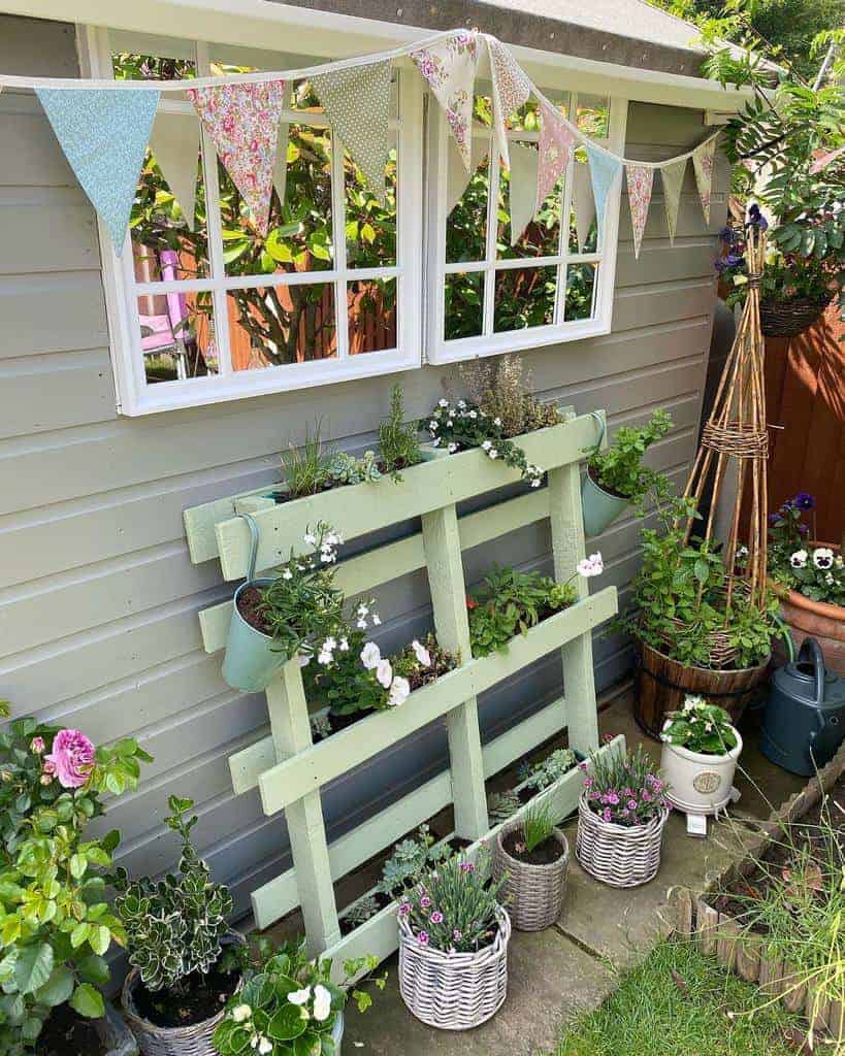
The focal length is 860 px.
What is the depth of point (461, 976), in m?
2.279
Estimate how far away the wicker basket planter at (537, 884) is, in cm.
259.4
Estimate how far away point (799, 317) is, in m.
3.650
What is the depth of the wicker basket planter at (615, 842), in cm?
278.9
